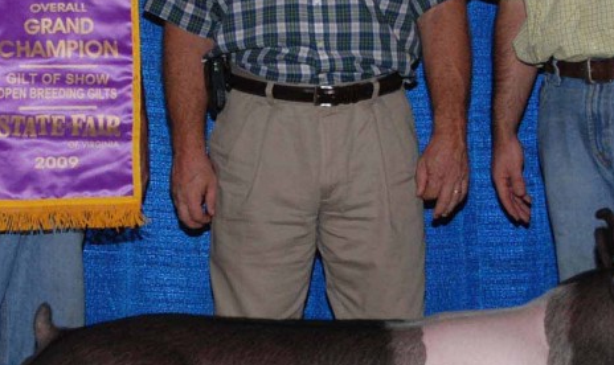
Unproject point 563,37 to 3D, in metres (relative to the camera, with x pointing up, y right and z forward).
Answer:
(0.45, 0.80, 3.43)

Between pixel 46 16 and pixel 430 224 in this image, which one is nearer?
pixel 46 16

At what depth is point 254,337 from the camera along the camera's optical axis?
2.63 meters

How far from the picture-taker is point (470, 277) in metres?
4.60

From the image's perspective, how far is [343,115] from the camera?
3606 mm

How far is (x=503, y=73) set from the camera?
379 cm

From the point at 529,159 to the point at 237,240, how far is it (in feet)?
4.87

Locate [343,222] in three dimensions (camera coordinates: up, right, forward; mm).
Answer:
(-134, 121, 3661)

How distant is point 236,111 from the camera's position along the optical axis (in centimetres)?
370

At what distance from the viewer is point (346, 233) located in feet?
12.0

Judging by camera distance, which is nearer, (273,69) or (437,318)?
(437,318)

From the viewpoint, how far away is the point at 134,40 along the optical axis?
129 inches

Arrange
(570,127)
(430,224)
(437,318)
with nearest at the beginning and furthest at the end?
(437,318)
(570,127)
(430,224)

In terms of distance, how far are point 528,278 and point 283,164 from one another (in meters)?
1.47

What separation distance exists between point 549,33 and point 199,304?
2017 mm

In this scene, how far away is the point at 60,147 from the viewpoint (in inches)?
127

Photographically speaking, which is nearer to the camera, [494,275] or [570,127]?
[570,127]

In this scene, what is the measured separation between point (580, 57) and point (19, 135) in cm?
171

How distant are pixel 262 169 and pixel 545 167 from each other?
917 mm

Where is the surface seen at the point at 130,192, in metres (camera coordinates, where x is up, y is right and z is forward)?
(-0.03, -0.52, 3.26)

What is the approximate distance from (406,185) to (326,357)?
1165mm

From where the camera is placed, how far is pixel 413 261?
3.64 metres

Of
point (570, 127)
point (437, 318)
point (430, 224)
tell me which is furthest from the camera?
point (430, 224)
